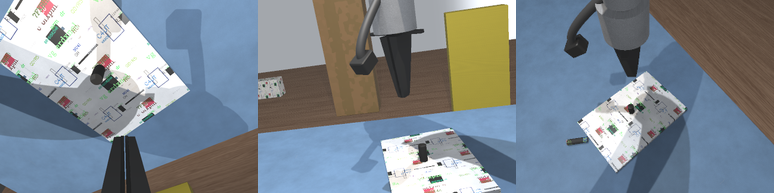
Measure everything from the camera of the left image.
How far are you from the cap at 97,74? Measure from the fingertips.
9.6 centimeters
